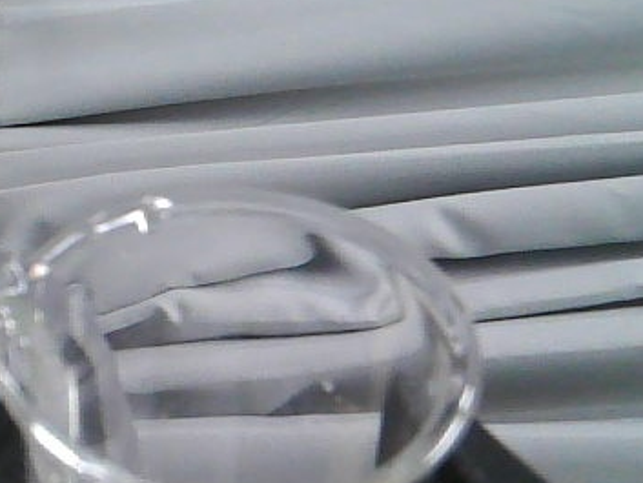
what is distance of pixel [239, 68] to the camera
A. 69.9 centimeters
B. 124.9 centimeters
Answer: A
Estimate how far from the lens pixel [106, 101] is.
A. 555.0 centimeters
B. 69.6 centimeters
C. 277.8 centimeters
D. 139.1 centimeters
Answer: B
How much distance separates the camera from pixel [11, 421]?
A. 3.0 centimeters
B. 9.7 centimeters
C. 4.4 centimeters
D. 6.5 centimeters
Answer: B
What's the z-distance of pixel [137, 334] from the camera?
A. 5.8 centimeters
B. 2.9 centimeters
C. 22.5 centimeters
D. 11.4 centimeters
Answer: D
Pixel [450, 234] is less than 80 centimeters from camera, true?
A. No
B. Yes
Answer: B
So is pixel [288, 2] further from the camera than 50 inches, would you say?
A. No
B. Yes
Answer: A
